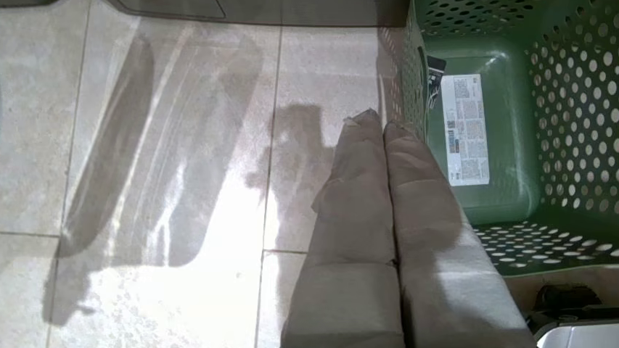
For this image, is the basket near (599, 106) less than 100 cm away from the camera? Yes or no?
Yes.
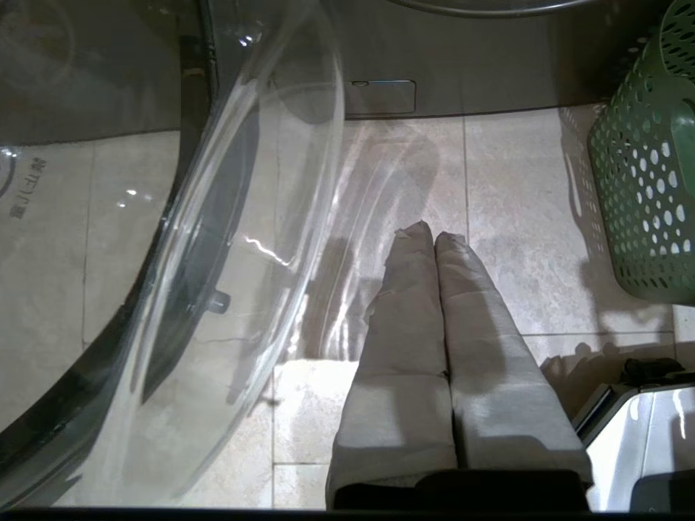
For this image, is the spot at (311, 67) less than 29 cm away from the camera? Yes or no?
No.
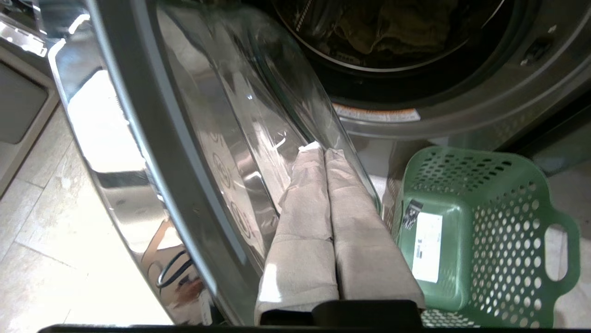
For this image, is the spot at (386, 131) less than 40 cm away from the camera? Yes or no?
No.
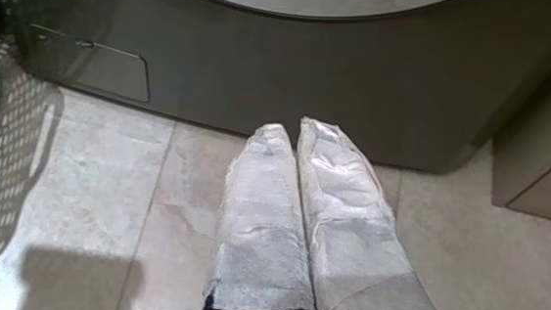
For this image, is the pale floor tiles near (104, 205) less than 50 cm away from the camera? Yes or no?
No.
